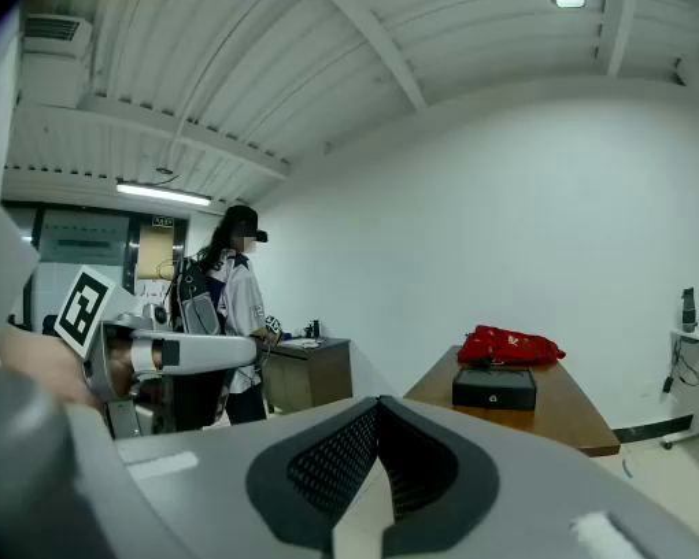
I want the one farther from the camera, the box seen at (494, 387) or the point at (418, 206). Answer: The point at (418, 206).
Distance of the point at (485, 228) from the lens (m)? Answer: 1.160m.
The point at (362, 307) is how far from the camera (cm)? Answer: 175.3cm.
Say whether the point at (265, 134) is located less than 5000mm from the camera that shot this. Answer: Yes.
